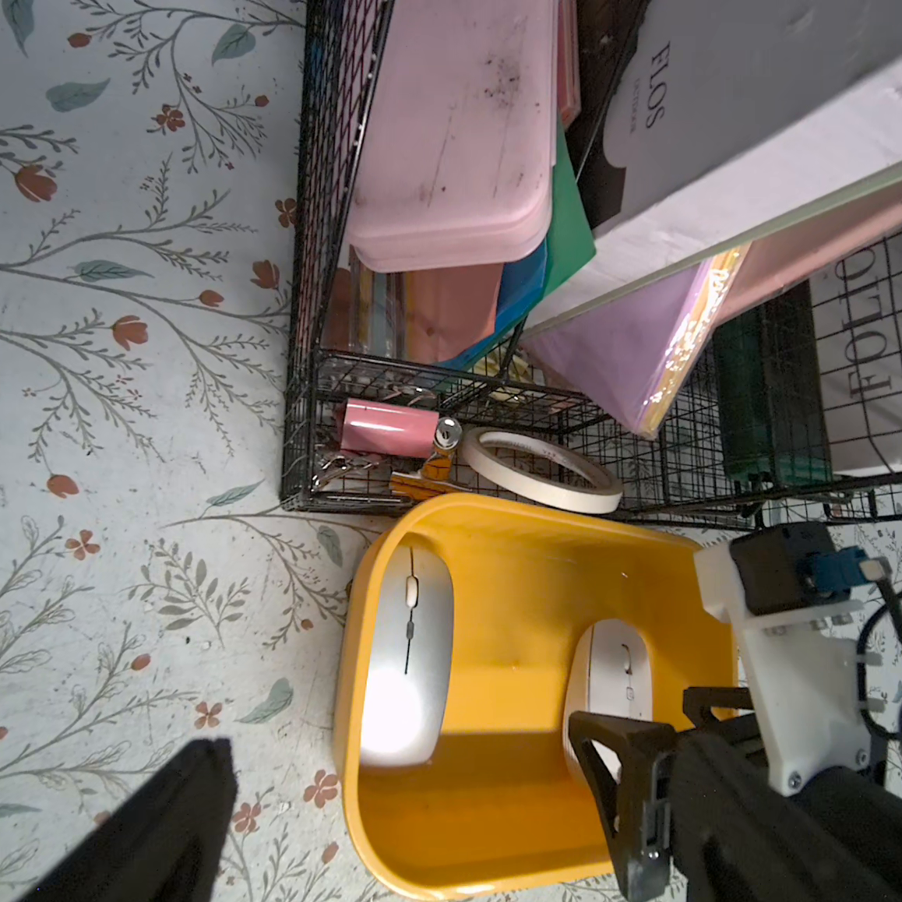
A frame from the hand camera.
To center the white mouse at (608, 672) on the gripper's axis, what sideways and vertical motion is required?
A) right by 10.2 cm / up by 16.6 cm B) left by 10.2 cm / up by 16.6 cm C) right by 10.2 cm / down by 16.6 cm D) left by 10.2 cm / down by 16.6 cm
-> C) right by 10.2 cm / down by 16.6 cm
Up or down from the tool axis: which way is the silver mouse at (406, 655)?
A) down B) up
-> A) down
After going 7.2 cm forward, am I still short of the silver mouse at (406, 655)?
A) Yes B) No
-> A) Yes
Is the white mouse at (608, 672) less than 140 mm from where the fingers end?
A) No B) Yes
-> A) No
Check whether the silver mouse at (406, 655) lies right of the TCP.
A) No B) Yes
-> A) No
